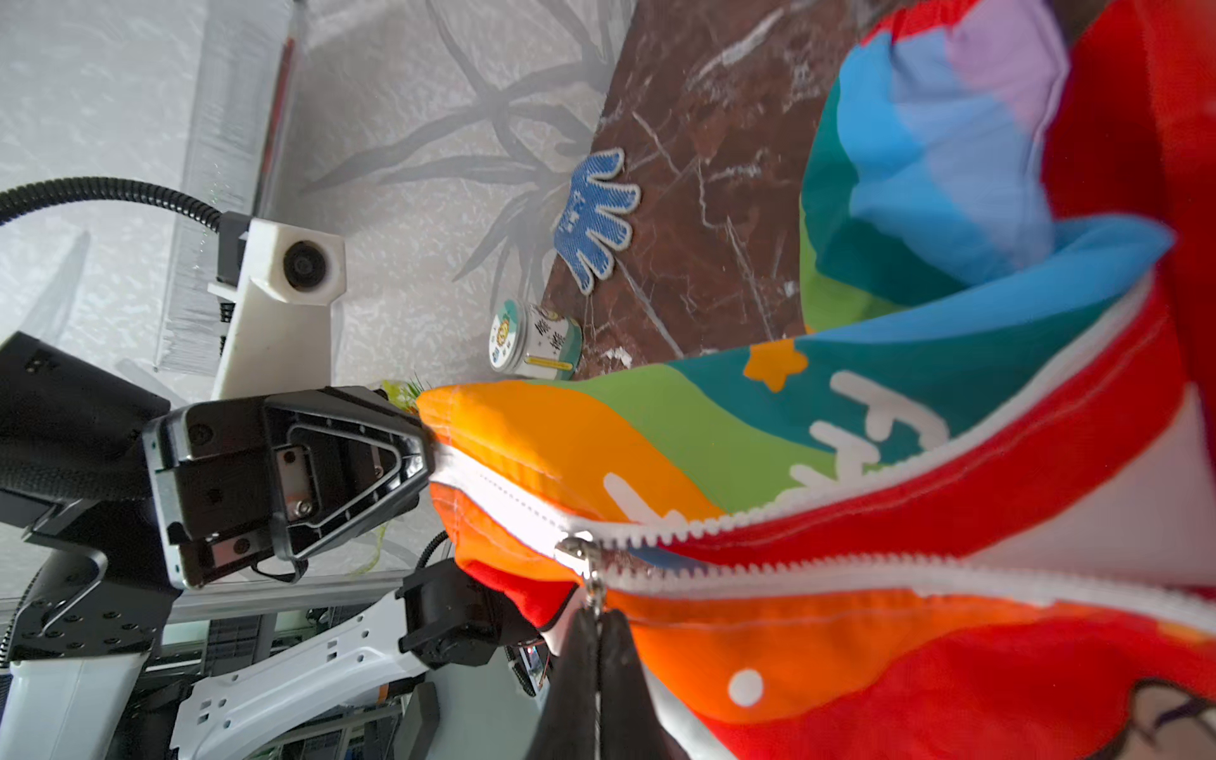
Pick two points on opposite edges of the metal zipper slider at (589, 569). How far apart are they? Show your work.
True span ≈ 1.8 cm
Edge pixels: (565, 536), (606, 593)
Span in the image = √((606 - 565)² + (593 - 536)²) = 70 px
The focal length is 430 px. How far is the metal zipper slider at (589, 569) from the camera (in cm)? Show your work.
Distance from the camera = focal length × true span / span in the image = 430 × 1.8 / 70 = 11.1 cm
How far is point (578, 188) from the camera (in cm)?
56.9
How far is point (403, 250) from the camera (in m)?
0.58
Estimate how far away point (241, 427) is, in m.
0.17
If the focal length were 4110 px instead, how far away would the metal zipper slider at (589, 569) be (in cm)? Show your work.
Distance from the camera = focal length × true span / span in the image = 4110 × 1.8 / 70 = 105.7 cm
